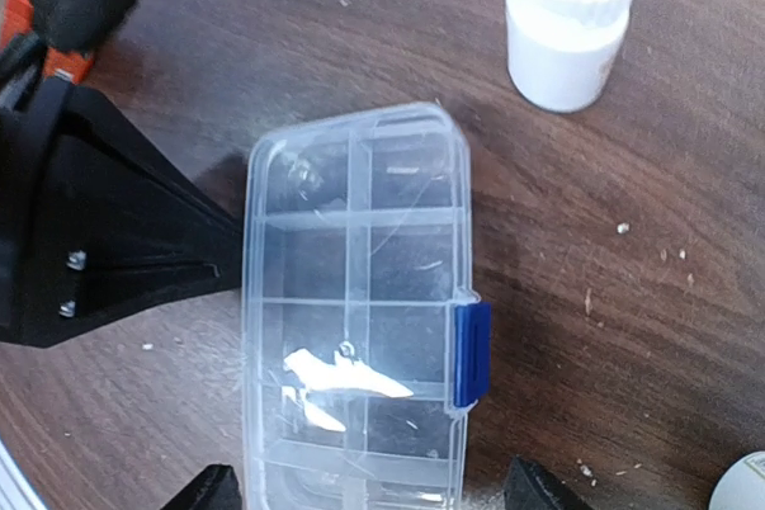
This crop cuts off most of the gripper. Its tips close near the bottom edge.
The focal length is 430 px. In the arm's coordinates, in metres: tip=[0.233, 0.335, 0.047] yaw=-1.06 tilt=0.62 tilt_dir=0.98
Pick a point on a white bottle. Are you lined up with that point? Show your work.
White bottle: at (568, 4)
Where the gripper would land if lowered vertically: (399, 456)
Error right in the image: about 0.051 m
Error up in the image: about 0.104 m
Image right, in the arm's axes = (cos(yaw), sin(yaw)) = (cos(-1.06), sin(-1.06)) = (0.489, -0.872)
Image up, in the arm's axes = (-sin(yaw), cos(yaw)) = (0.872, 0.489)
Move = error right * image right + error up * image up = 0.051 * (0.489, -0.872) + 0.104 * (0.872, 0.489) = (0.116, 0.006) m
Goal = tip + move = (0.233, 0.335) + (0.116, 0.006) = (0.349, 0.341) m
Distance to move = sqrt(0.116^2 + 0.006^2) = 0.116 m
Lined up (within 0.02 m)? 0.116 >= 0.02, so no
